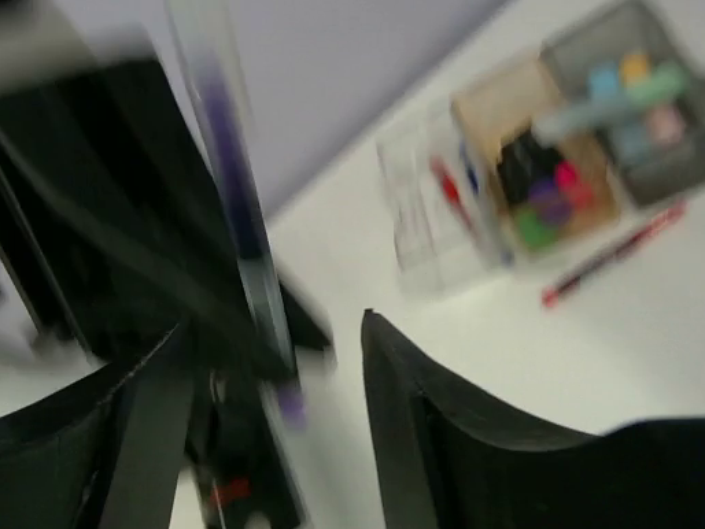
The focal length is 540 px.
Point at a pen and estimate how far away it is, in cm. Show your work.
Location: (665, 218)
Endpoints: (542, 302), (683, 208)
Apparent size = √((683 - 542)² + (302 - 208)²) = 169 px
Physical size ≈ 11.6 cm
Depth = focal length · physical size / apparent size = 540 · 11.6 / 169 = 37.1 cm
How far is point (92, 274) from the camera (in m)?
0.18
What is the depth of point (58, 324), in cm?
18.9
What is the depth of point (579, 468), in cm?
3.9
